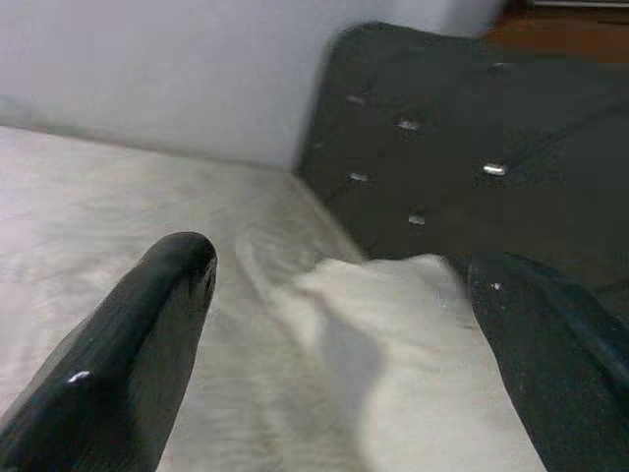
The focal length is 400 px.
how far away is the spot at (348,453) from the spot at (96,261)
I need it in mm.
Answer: 510 mm
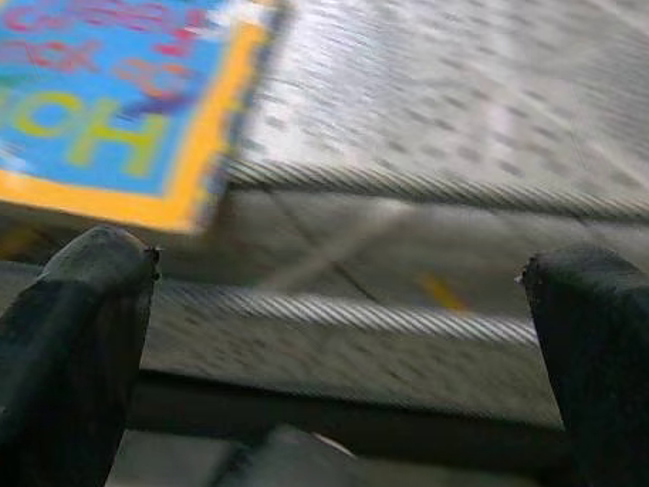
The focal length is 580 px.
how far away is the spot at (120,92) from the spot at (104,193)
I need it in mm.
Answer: 62 mm
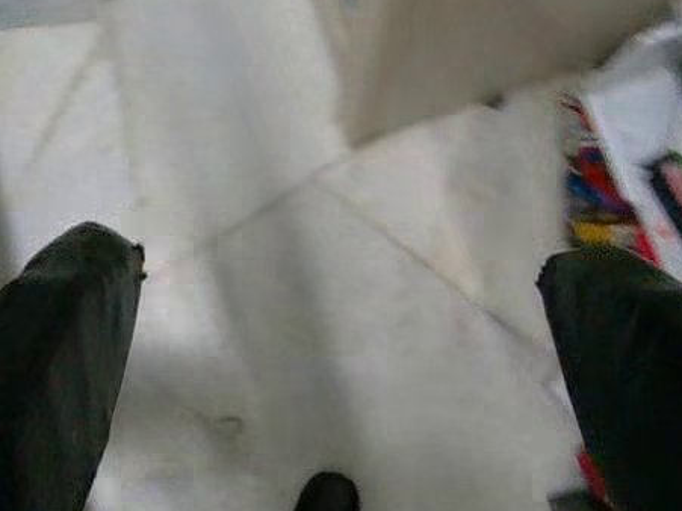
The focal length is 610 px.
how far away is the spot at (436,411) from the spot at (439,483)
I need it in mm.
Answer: 73 mm
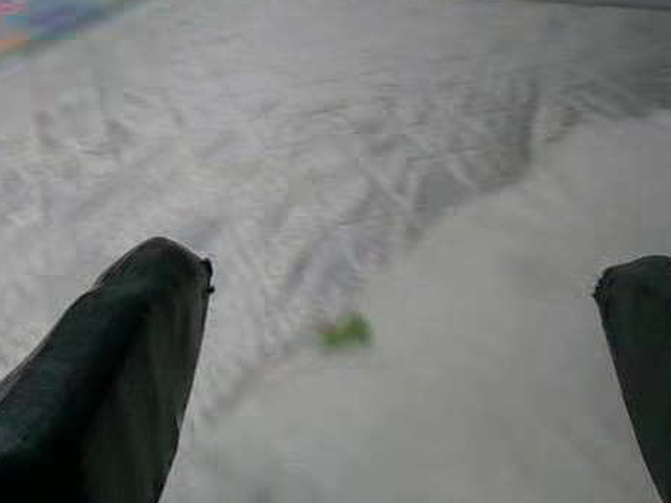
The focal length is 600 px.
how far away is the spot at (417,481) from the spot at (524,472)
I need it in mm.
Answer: 48 mm
